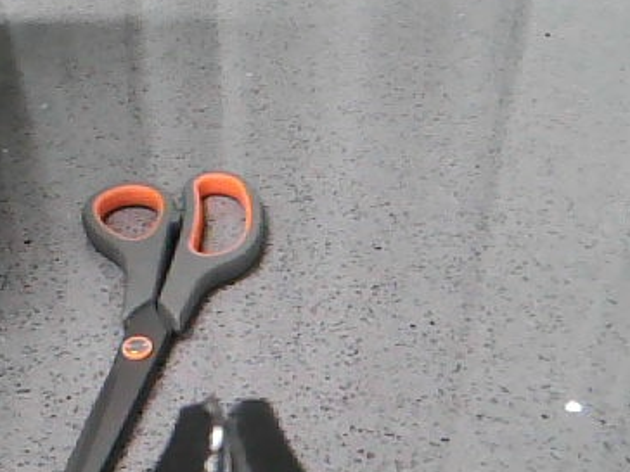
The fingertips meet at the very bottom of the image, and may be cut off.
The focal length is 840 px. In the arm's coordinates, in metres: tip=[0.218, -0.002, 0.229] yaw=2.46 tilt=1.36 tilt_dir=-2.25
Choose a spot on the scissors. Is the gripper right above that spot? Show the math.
Scissors: at (170, 272)
Spot straight below the gripper: below the picture
Error right in the picture ≈ -0.022 m
Error up in the picture ≈ 0.186 m
Picture right, in the arm's axes = (cos(yaw), sin(yaw)) = (cos(2.46), sin(2.46)) = (-0.777, 0.630)
Picture up, in the arm's axes = (-sin(yaw), cos(yaw)) = (-0.630, -0.777)
Move = error right × picture right + error up × picture up = -0.022 × (-0.777, 0.630) + 0.186 × (-0.630, -0.777) = (-0.100, -0.158) m
Goal = tip + move = (0.218, -0.002) + (-0.100, -0.158) = (0.118, -0.160) m
Distance to move = √((-0.100)² + (-0.158)²) = 0.187 m
Lined up (within 0.02 m)? 0.187 ≥ 0.02, so no
